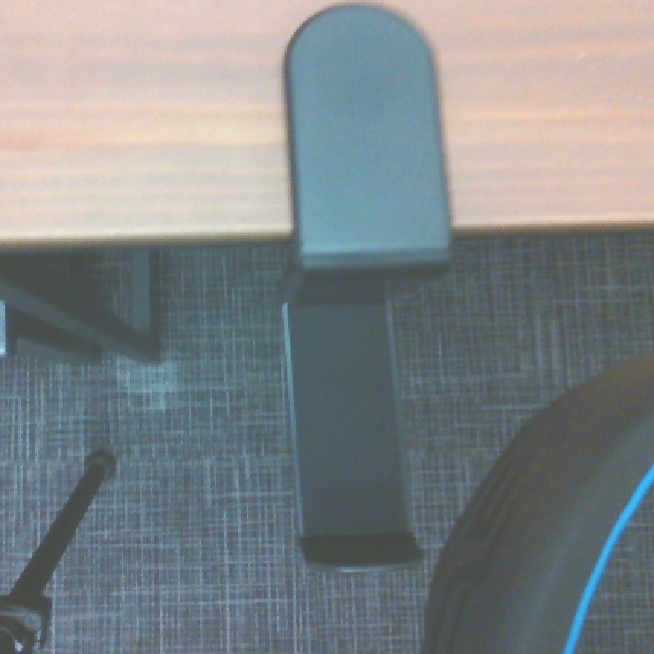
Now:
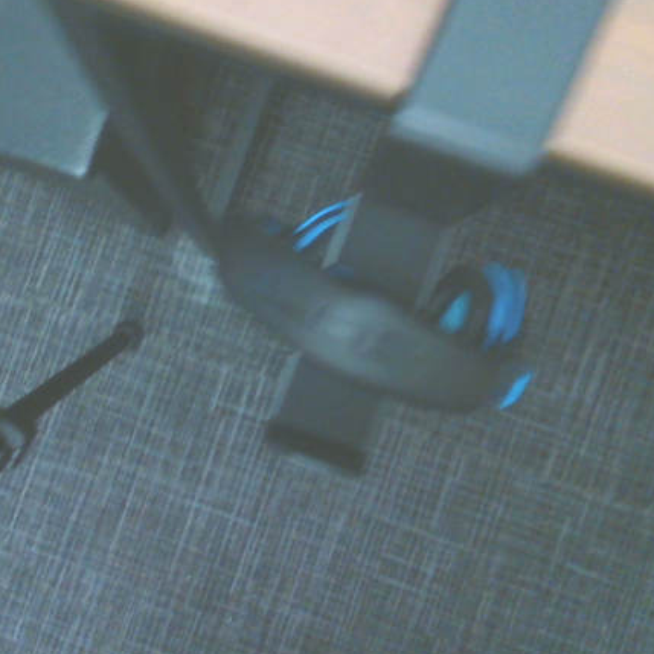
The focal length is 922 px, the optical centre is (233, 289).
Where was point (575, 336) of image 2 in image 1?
[519, 310]
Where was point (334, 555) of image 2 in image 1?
[376, 604]
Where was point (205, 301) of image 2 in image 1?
[163, 406]
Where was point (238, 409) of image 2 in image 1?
[235, 495]
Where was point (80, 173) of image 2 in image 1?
[0, 352]
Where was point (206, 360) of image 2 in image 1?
[186, 461]
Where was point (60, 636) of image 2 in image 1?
out of view
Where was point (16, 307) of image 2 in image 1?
out of view
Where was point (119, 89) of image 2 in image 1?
[10, 289]
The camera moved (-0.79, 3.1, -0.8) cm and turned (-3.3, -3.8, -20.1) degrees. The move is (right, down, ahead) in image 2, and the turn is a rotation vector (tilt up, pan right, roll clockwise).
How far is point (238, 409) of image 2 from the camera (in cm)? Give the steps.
In image 1: (235, 495)
Lens distortion: small
With the camera's turn undone = (235, 495) rotated by (3.3, 3.8, 20.1) degrees = (234, 440)
Parallax in y = 440 − 409 = 31 px
Pixels from centre = 440 − 289 = 151 px
Depth = (focal length × move down − pixels from centre × move ahead) / parallax = (922 × 3.1 − 151 × (-0.8)) / 31 = (2858.2 − (-120.8)) / 31 = 2979 / 31 = 96.1 cm
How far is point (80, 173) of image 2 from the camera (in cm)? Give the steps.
In image 1: (0, 352)
Lens distortion: small
With the camera's turn undone = (0, 352) rotated by (3.3, 3.8, 20.1) degrees = (65, 227)
Parallax in y = 227 − 173 = 54 px
Pixels from centre = 227 − 289 = -62 px
Depth = (focal length × move down − pixels from centre × move ahead) / parallax = (922 × 3.1 − (-62) × (-0.8)) / 54 = (2858.2 − 49.6) / 54 = 2808.6 / 54 = 52.0 cm
